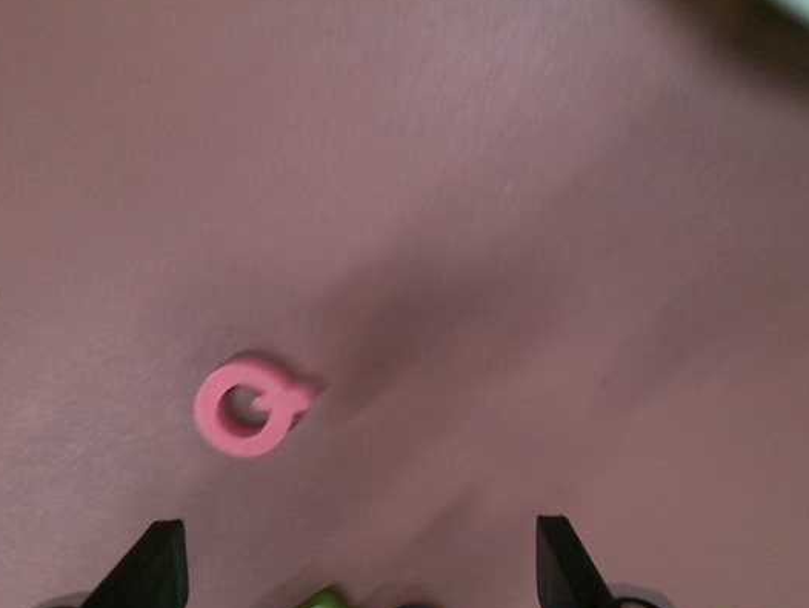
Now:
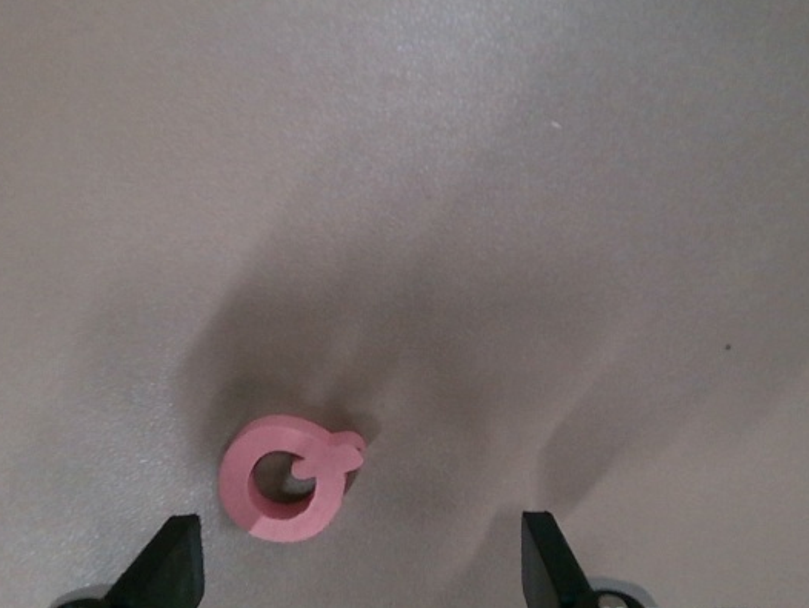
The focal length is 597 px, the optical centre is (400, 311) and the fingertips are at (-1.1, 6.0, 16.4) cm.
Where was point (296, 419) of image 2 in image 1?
[265, 363]
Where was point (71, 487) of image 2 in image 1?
[79, 377]
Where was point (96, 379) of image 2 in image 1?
[118, 299]
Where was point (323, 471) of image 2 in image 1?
[277, 408]
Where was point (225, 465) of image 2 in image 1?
[202, 388]
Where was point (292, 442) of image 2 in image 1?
[258, 380]
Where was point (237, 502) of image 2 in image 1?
[205, 418]
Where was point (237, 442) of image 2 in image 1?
[215, 373]
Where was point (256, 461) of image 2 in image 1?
[228, 389]
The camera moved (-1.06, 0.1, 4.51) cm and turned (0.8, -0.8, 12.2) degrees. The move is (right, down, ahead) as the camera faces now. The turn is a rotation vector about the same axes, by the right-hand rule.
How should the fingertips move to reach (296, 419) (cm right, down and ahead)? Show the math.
Same point in image 1: (265, 363)
Lens distortion: small
Without the rotation = (265, 363) rotated by (-0.8, 0.8, -12.2) degrees = (288, 398)
Disparity in y = 398 - 419 = -21 px
Pixels from centre = 398 - 311 = 87 px
Depth = (focal length * move down - pixels from centre * move ahead) / disparity = (597 * 0.1 - 87 * 4.51) / (-21) = (59.7 - 392.37) / (-21) = -332.67 / (-21) = 15.8 cm
Right of the camera = (x - centre x) * depth / focal length = (296 - 400) * 15.8 / 597 = -2.8 cm
Down from the camera = (y - centre y) * depth / focal length = (419 - 311) * 15.8 / 597 = 2.9 cm
Offset = (right, down, depth) - fingertips = (-2.8, 2.9, 15.8) - (-1.1, 6.0, 16.4) = (-1.7, -3.1, -0.6) cm
Is that point where the fingertips would close? no
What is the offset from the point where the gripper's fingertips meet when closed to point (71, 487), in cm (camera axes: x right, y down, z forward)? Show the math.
Same point in image 1: (79, 377)
Lens distortion: small
Without the rotation = (79, 377) rotated by (-0.8, 0.8, -12.2) degrees = (111, 450)
Disparity in x = 111 - 71 = 40 px
Pixels from centre = 111 - 400 = -289 px
Depth = (focal length * move right - pixels from centre * move ahead) / disparity = (597 * (-1.06) - (-289) * 4.51) / 40 = (-632.82 - (-1303.39)) / 40 = 670.57 / 40 = 16.8 cm
Right of the camera = (x - centre x) * depth / focal length = (71 - 400) * 16.8 / 597 = -9.3 cm
Down from the camera = (y - centre y) * depth / focal length = (487 - 311) * 16.8 / 597 = 5.0 cm
Offset = (right, down, depth) - fingertips = (-9.3, 5.0, 16.8) - (-1.1, 6.0, 16.4) = (-8.2, -1.0, 0.4) cm
Is that point where the fingertips would close? no
